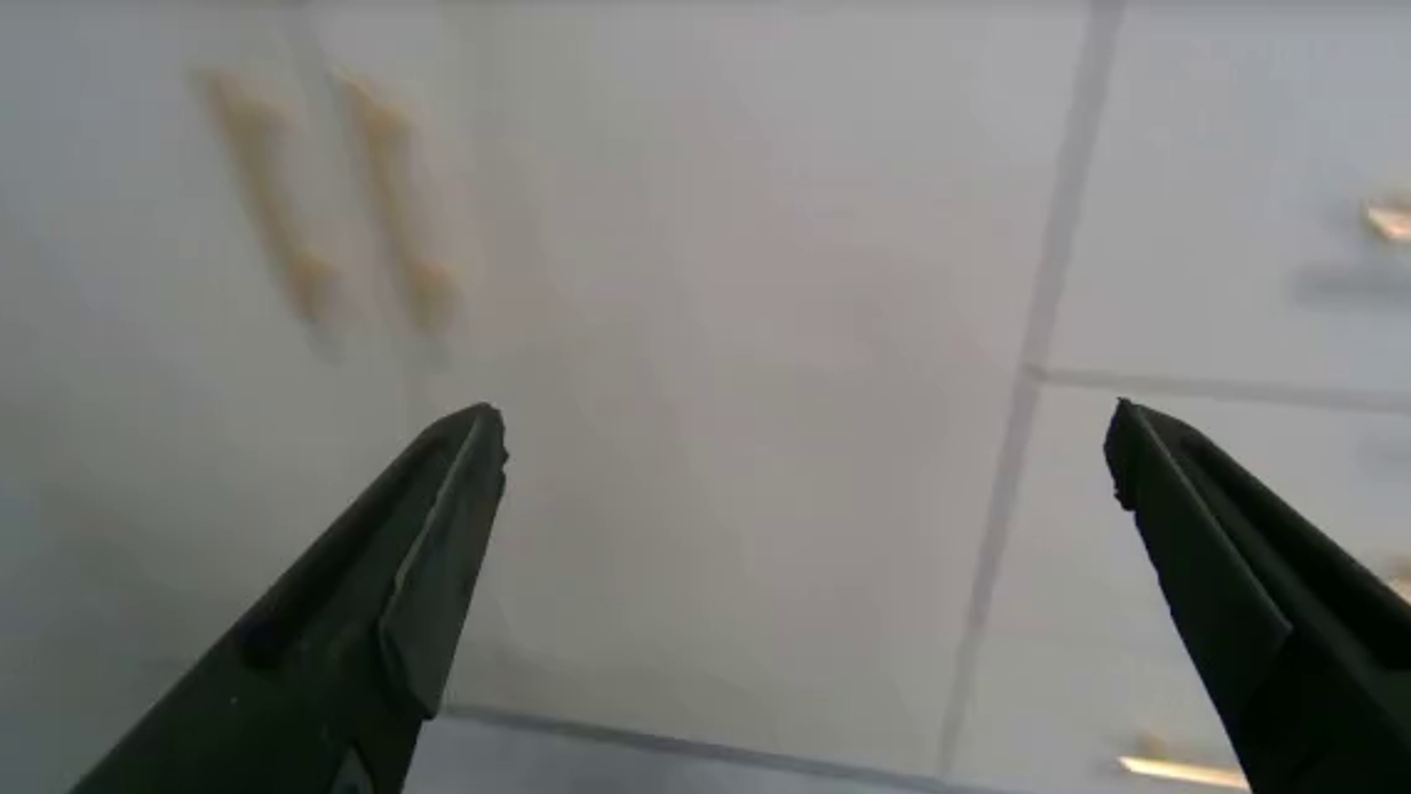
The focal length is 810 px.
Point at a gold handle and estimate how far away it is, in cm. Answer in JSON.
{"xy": [249, 122], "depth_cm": 50.2}
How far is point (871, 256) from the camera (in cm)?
49.8
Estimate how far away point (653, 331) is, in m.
0.56
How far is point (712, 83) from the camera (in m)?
0.45
